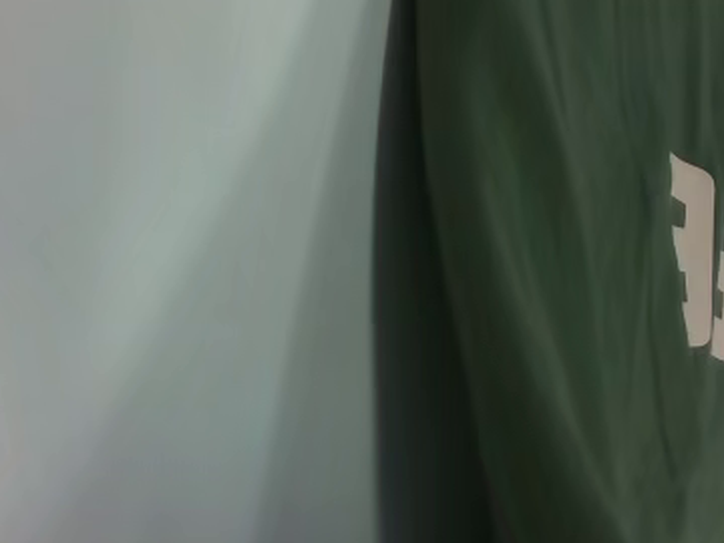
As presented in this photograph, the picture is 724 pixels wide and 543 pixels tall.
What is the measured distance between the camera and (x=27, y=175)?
15.9 centimetres

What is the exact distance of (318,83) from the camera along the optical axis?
0.212m

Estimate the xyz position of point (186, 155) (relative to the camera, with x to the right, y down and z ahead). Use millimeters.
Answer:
(-26, -17, 183)

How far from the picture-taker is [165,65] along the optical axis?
0.179 meters

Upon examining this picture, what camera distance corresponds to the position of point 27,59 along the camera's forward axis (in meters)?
0.159

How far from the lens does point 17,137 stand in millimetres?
158

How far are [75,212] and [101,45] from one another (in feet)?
0.076

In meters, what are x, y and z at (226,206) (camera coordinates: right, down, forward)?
(-0.021, -0.010, 0.191)

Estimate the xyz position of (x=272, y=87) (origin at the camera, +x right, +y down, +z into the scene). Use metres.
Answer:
(-0.015, -0.030, 0.200)

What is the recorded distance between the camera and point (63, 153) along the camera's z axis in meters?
0.164

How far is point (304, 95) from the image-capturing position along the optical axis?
0.684ft

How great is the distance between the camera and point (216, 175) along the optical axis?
0.189m

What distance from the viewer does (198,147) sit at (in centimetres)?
18.5
